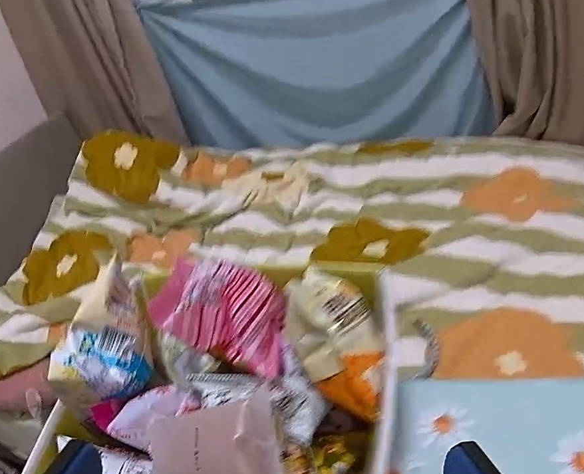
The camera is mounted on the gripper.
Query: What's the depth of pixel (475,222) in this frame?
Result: approximately 32.6 inches
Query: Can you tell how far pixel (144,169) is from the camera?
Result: approximately 43.7 inches
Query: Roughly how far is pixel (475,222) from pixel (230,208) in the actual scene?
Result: approximately 24.1 inches
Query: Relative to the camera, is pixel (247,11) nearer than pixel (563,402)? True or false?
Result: false
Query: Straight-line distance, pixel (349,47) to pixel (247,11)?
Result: approximately 15.1 inches
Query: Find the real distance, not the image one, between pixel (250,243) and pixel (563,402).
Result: approximately 30.3 inches
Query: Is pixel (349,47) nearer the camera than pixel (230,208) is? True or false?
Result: false
